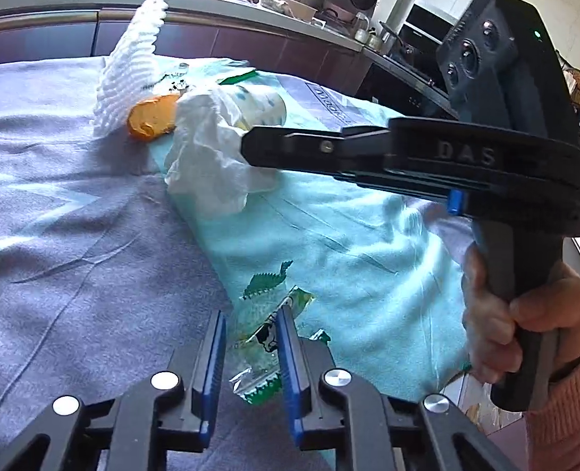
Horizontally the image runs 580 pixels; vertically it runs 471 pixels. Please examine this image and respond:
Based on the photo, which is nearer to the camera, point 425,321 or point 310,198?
point 425,321

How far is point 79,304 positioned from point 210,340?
2.83 inches

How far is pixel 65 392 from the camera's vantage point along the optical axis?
0.093 metres

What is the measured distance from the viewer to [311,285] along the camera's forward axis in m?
0.199

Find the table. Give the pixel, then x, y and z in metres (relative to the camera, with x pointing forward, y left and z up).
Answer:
(33,229), at (0.131, 0.131, 0.003)

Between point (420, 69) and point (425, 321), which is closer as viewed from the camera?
point (425, 321)

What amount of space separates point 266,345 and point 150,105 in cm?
19.3

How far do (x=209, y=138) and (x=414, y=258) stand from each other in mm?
207

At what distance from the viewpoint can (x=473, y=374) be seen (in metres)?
0.147

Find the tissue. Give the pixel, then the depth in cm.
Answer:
(215, 166), 14.7 cm

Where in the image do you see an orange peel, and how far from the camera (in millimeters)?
[151,117], 216 millimeters

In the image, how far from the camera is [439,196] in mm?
140

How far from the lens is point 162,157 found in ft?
0.730

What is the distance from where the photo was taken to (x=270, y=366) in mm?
123

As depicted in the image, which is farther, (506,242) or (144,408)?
(506,242)

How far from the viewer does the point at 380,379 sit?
16.9cm

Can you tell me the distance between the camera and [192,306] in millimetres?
151

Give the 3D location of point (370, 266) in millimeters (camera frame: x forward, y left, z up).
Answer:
(240, -61, -23)

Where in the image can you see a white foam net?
[133, 65]

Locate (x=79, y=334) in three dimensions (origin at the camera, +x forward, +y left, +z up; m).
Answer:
(0.112, 0.087, -0.043)
